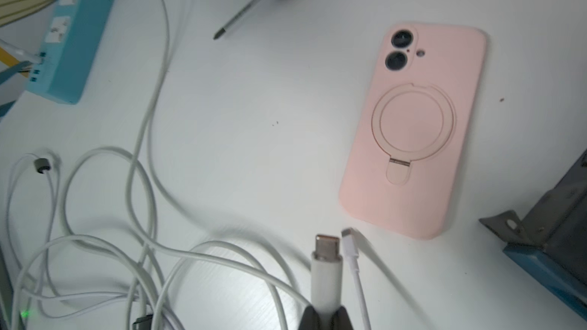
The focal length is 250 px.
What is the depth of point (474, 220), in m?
0.174
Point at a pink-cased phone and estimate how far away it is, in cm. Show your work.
Position in the image: (396, 187)
Edges: (386, 228), (437, 25)
Size in the image = √((437 − 386)² + (228 − 25)²) = 209 px
Physical size ≈ 15.4 cm
Depth = focal length × physical size / size in the image = 250 × 15.4 / 209 = 18.4 cm
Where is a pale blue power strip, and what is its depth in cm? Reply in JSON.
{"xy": [57, 79], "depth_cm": 30.5}
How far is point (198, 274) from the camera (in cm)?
22.7
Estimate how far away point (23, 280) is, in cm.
28.1
